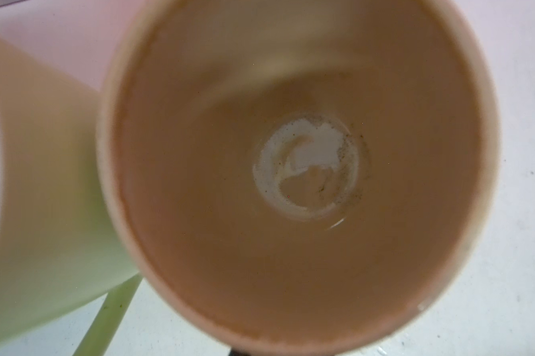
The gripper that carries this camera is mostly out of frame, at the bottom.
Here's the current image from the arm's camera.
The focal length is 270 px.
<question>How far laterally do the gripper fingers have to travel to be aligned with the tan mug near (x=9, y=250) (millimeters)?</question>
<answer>left 51mm</answer>
